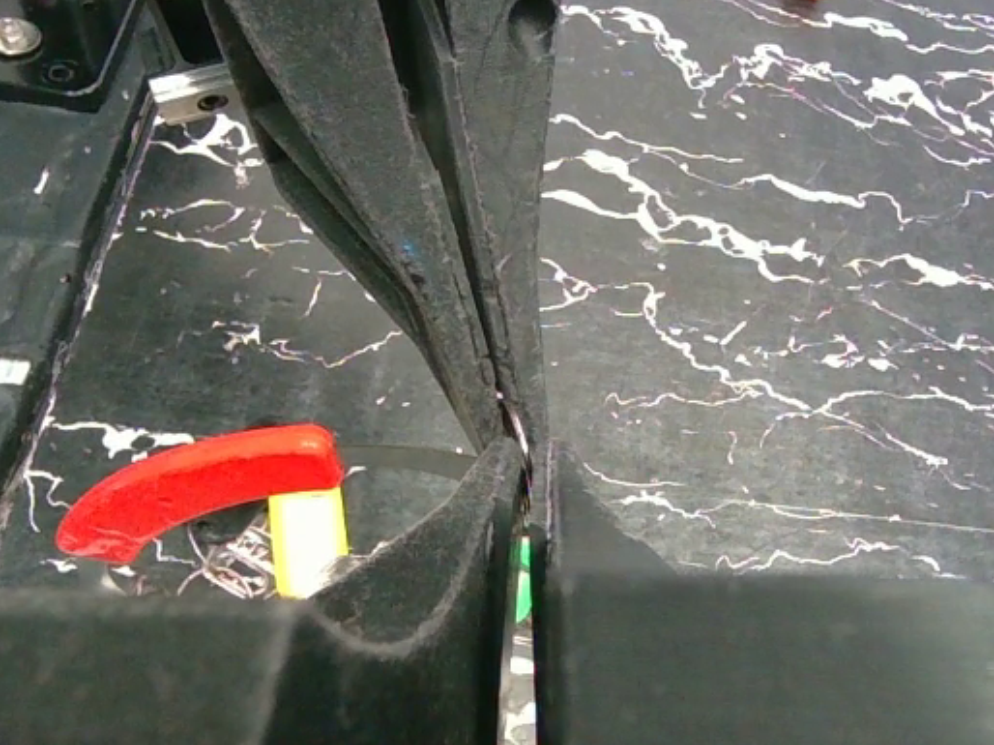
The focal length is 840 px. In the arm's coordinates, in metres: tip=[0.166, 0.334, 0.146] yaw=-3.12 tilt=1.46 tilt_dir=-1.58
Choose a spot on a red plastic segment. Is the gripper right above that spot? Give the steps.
Red plastic segment: at (223, 473)
Going straight down, the gripper lands at: (437, 644)
Offset right in the picture ≈ -0.055 m
Offset up in the picture ≈ 0.004 m
Picture right, in the arm's axes = (cos(yaw), sin(yaw)) = (cos(-3.12), sin(-3.12)) = (-1.000, -0.022)
Picture up, in the arm's axes = (-sin(yaw), cos(yaw)) = (0.022, -1.000)
Move = offset right × picture right + offset up × picture up = -0.055 × (-1.000, -0.022) + 0.004 × (0.022, -1.000) = (0.055, -0.003) m
Goal = tip + move = (0.166, 0.334) + (0.055, -0.003) = (0.221, 0.331) m
Distance to move = √(0.055² + (-0.003)²) = 0.055 m
Lined up (within 0.02 m)? 0.055 ≥ 0.02, so no
